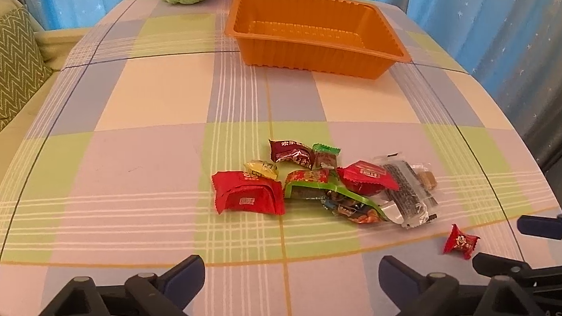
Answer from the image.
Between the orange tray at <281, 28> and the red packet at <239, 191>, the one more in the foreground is the red packet.
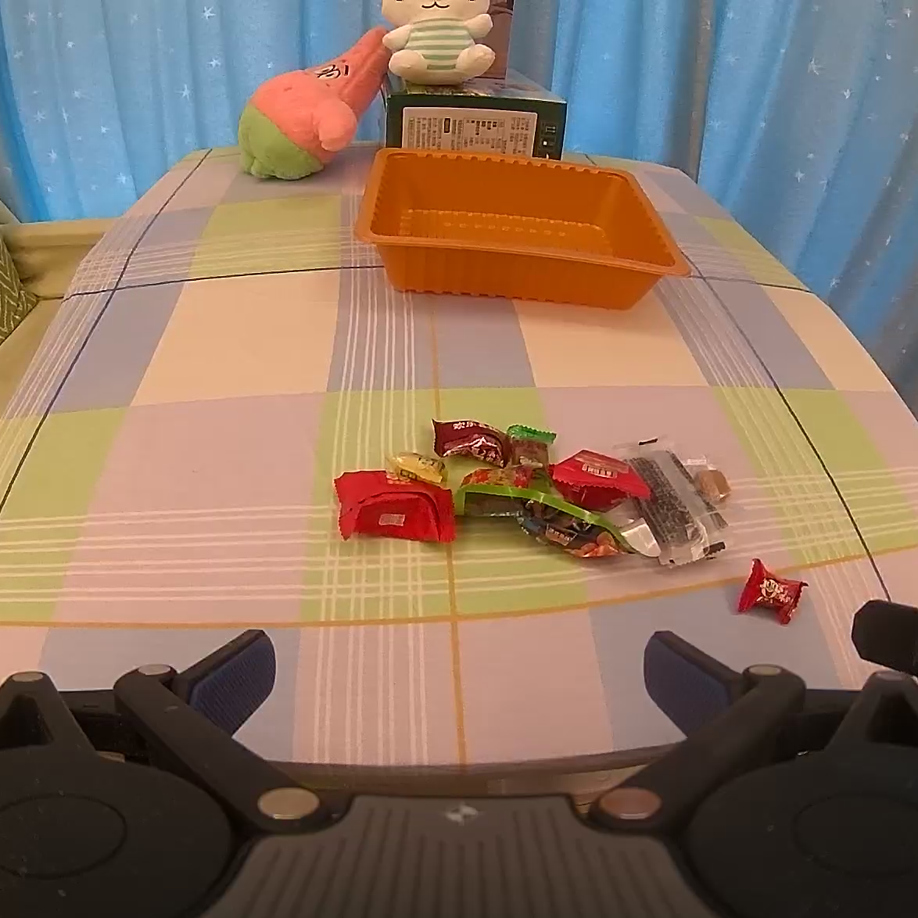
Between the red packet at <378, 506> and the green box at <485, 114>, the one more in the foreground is the red packet.
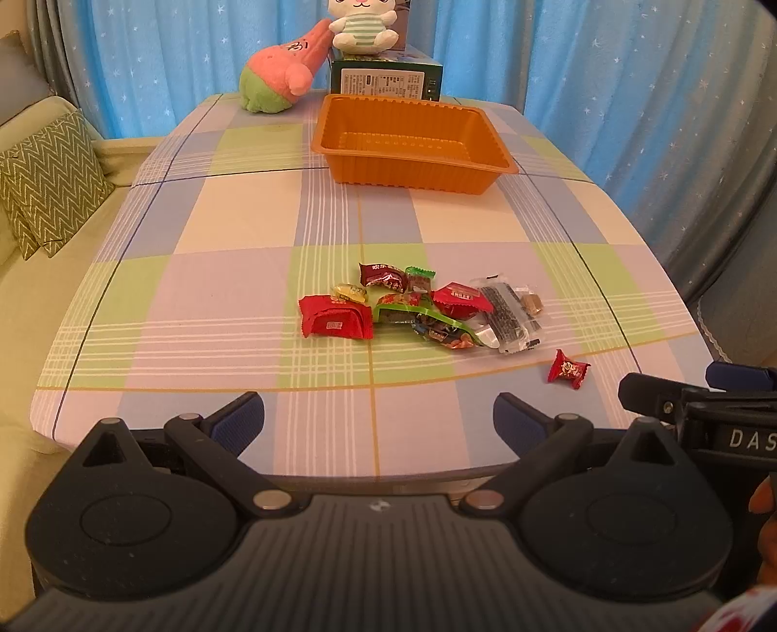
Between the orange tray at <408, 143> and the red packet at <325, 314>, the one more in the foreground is the red packet.
